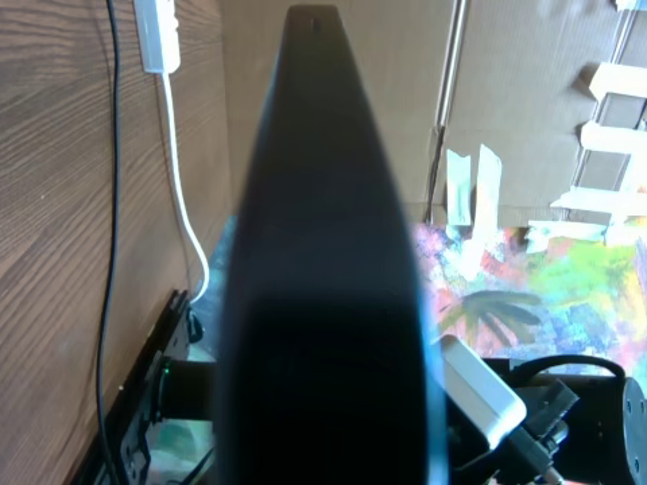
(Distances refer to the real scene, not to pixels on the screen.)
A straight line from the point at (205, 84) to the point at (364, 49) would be 0.314 meters long.
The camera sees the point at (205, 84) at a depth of 0.707 meters.
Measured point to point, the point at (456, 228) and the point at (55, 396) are 0.874 meters apart.
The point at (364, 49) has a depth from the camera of 0.828 meters.
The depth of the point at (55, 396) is 0.327 meters.
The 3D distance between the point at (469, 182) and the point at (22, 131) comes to 0.862 meters.
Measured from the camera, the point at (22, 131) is 0.278 meters away.
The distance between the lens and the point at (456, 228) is 1.020 meters.
